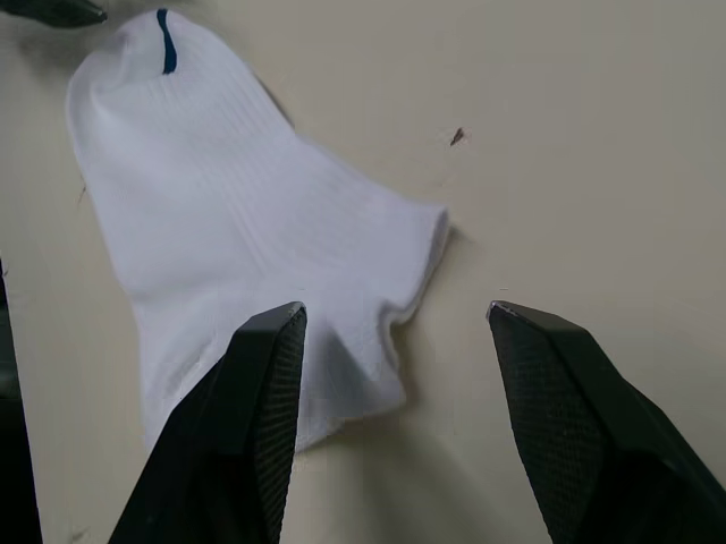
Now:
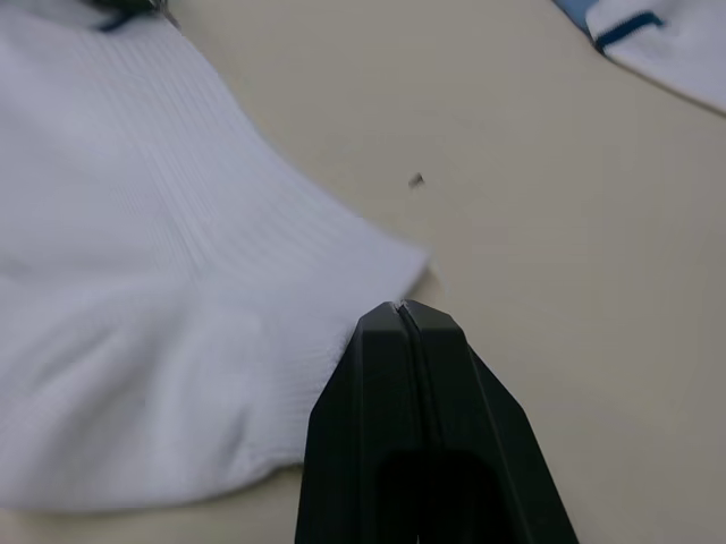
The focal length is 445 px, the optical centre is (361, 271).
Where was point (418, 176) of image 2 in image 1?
[458, 132]
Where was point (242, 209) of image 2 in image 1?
[301, 217]
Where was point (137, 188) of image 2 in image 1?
[215, 221]
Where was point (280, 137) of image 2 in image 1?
[320, 133]
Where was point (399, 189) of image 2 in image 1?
[440, 154]
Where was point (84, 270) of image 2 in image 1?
[194, 305]
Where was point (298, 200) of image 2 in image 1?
[347, 194]
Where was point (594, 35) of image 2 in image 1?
out of view
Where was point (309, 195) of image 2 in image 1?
[355, 186]
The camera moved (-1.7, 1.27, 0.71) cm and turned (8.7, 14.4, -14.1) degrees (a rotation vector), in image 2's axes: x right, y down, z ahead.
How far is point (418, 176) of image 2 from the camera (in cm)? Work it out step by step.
Match in image 1: (458, 132)
Lens distortion: small
Without the rotation = (458, 132) rotated by (-8.7, -14.4, 14.1) degrees = (365, 218)
Parallax in x = 365 - 418 = -53 px
Pixels from centre = 365 - 361 = 4 px
Depth = (focal length * move right - pixels from centre * move ahead) / parallax = (445 * (-1.7) - 4 * 0.71) / (-53) = (-756.5 - 2.84) / (-53) = -759.34 / (-53) = 14.3 cm
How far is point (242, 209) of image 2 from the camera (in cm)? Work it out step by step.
Match in image 1: (301, 217)
Lens distortion: small
Without the rotation = (301, 217) rotated by (-8.7, -14.4, 14.1) degrees = (191, 255)
Parallax in x = 191 - 242 = -51 px
Pixels from centre = 191 - 361 = -170 px
Depth = (focal length * move right - pixels from centre * move ahead) / parallax = (445 * (-1.7) - (-170) * 0.71) / (-51) = (-756.5 - (-120.7)) / (-51) = -635.8 / (-51) = 12.5 cm
